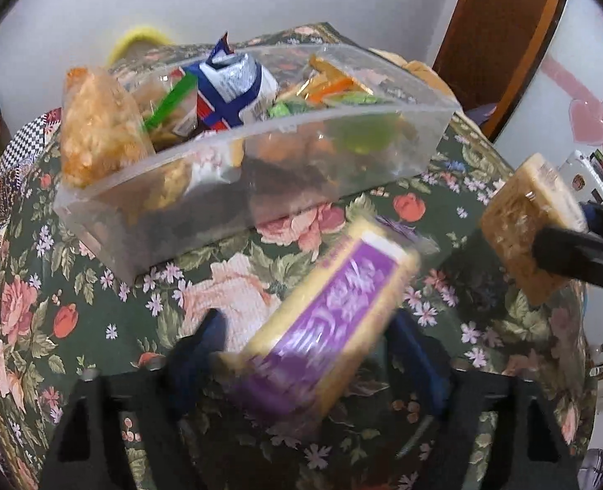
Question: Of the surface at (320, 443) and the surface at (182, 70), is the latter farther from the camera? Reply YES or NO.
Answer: YES

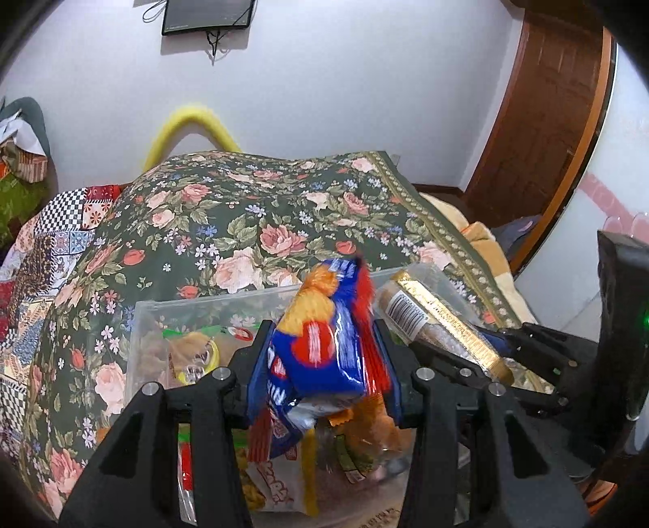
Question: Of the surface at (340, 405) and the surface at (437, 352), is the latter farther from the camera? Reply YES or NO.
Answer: YES

